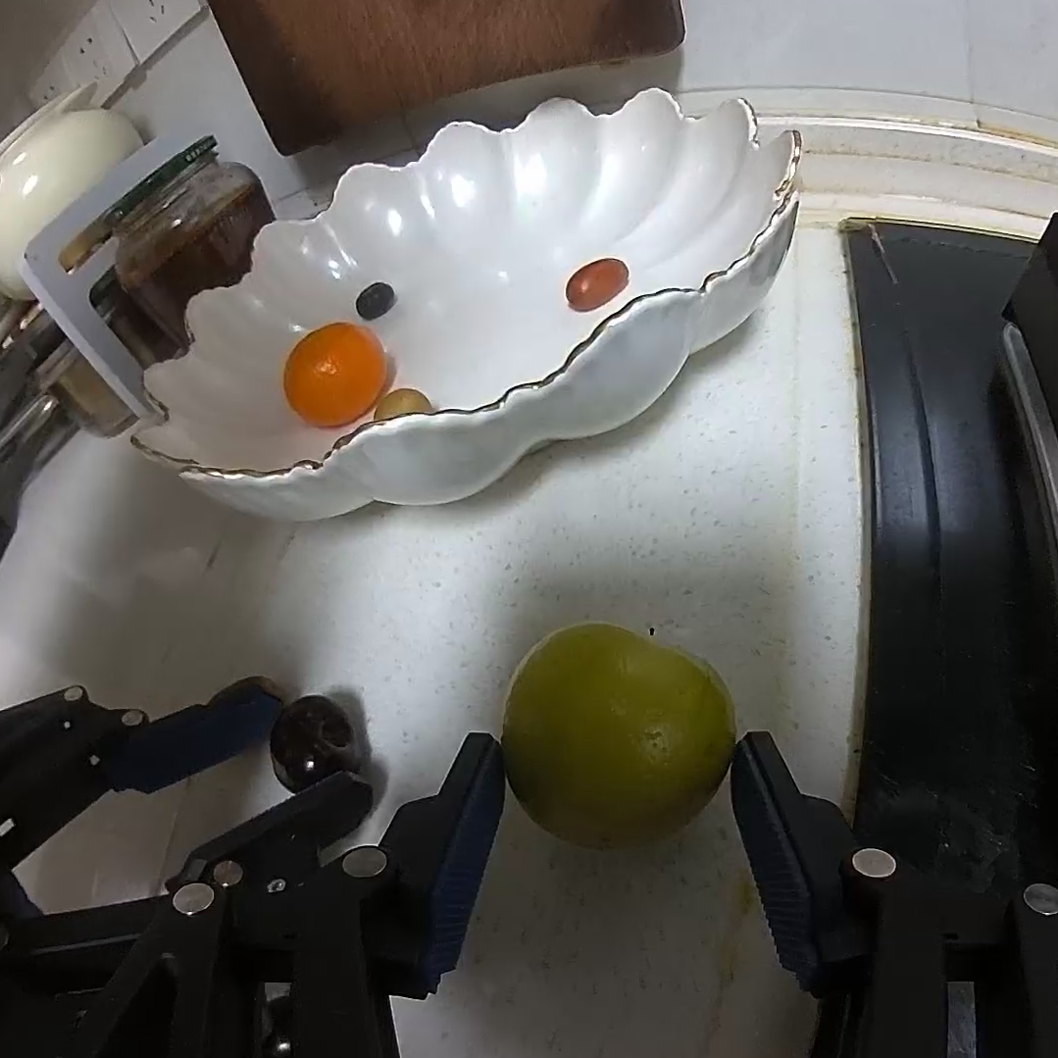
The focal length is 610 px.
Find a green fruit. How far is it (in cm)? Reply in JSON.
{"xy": [617, 739], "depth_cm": 10.4}
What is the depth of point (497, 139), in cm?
27.2
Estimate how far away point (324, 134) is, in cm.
26.6
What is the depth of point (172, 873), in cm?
15.0
